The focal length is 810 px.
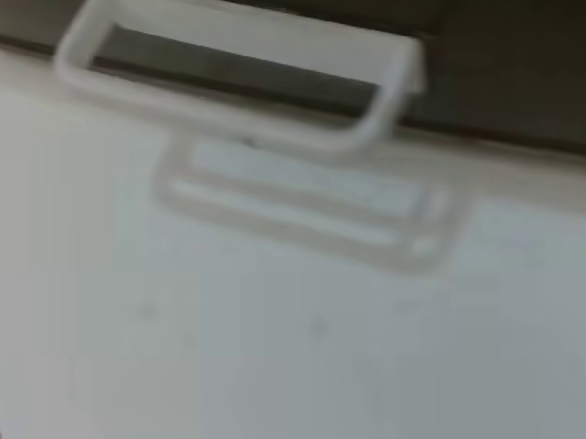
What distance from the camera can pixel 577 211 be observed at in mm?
274

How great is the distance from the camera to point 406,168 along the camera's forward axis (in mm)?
295

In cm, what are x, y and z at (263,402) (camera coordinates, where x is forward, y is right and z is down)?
(27.9, -1.0, 6.3)

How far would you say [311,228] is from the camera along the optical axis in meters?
0.296

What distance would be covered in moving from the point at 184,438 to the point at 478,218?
0.419 feet

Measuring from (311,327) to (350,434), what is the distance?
0.039 metres

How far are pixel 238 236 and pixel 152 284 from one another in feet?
0.122

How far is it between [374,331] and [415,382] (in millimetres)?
22

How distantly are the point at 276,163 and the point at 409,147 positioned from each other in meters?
0.050

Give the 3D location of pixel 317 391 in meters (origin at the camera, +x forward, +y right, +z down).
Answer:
(0.275, 0.008, 0.059)

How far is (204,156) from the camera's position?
1.045ft

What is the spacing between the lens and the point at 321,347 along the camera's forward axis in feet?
0.920

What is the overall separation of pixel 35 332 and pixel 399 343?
0.141 metres

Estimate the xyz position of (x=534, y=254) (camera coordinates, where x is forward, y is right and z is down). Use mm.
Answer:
(273, 81, 12)

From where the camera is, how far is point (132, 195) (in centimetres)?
32.1

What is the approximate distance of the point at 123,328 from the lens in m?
0.303

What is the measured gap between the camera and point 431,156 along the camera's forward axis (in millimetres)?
294

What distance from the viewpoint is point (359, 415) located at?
0.882 feet
